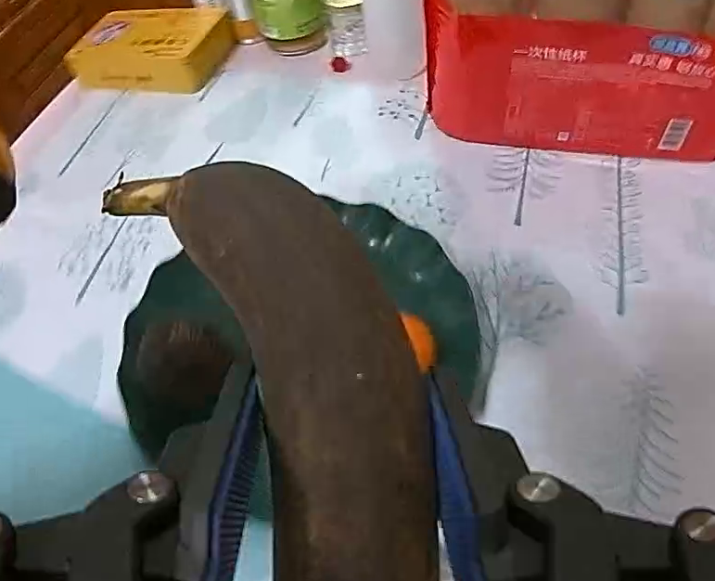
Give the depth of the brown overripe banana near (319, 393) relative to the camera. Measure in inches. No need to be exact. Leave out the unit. 4
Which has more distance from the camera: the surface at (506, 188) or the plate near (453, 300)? surface at (506, 188)
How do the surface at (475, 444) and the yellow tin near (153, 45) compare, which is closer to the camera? surface at (475, 444)
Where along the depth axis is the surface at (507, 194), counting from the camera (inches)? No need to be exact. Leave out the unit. 17
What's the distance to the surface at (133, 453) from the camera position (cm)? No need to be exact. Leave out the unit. 35
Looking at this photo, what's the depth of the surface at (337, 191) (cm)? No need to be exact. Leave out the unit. 46
